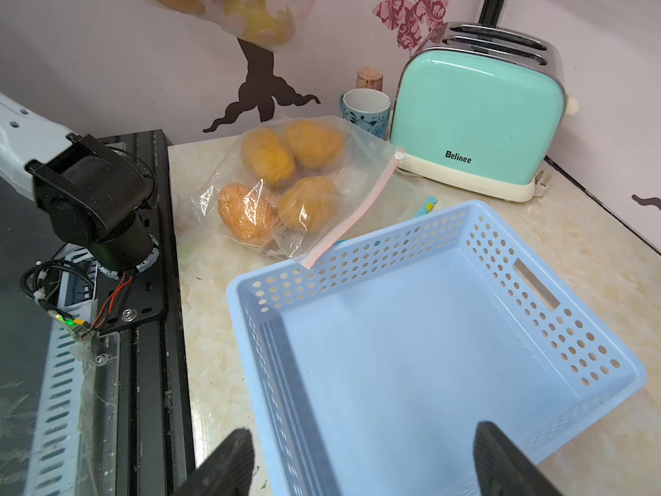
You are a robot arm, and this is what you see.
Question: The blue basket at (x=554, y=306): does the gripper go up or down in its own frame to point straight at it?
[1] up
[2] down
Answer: 2

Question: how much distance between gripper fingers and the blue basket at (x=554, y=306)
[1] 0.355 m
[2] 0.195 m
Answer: 1

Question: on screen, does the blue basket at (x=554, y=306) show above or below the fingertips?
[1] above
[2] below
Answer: 1

